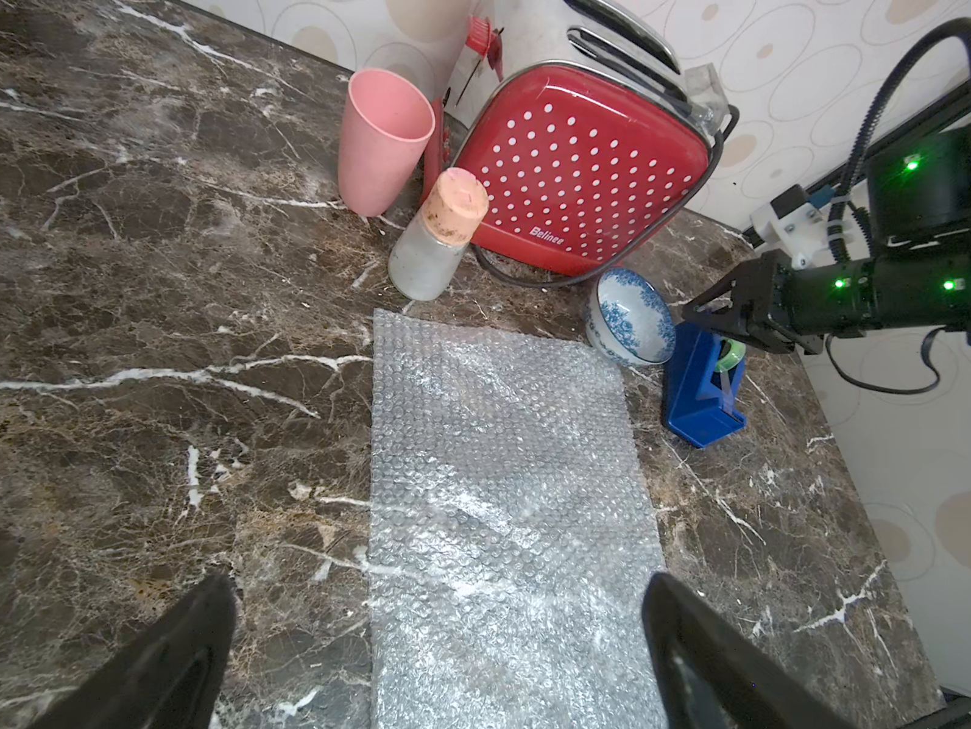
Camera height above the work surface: 33 cm.
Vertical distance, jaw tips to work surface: 23 cm.
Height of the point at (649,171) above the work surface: 16 cm.
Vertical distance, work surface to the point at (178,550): 0 cm.
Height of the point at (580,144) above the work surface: 15 cm.
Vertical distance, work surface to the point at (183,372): 0 cm.
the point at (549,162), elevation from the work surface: 13 cm.
